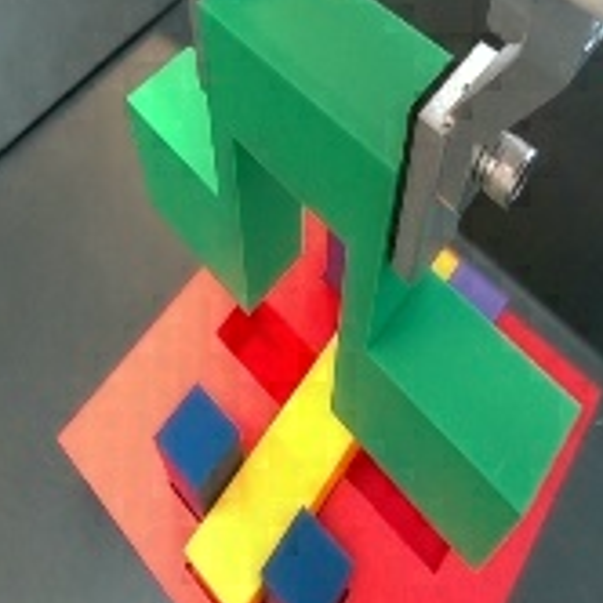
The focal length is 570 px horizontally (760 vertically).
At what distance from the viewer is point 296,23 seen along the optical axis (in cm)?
13.8

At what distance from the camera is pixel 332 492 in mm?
320

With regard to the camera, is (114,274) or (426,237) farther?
(114,274)

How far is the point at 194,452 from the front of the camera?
270 millimetres

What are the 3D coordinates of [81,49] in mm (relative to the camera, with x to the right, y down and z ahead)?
(-199, -172, 500)

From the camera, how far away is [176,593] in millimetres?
297

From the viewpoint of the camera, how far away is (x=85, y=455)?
0.323m

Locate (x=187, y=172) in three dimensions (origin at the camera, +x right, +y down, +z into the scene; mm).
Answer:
(-40, -34, 194)

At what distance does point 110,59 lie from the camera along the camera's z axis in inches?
20.39

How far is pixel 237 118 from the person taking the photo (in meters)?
0.153

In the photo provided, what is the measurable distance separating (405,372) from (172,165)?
9.9 cm

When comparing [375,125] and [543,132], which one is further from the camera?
[543,132]

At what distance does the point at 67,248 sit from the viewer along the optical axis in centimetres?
43.9

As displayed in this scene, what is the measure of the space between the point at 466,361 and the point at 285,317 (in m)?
0.206

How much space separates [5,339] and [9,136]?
0.481ft

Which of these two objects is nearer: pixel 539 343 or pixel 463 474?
pixel 463 474

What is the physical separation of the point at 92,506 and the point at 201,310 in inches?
4.68
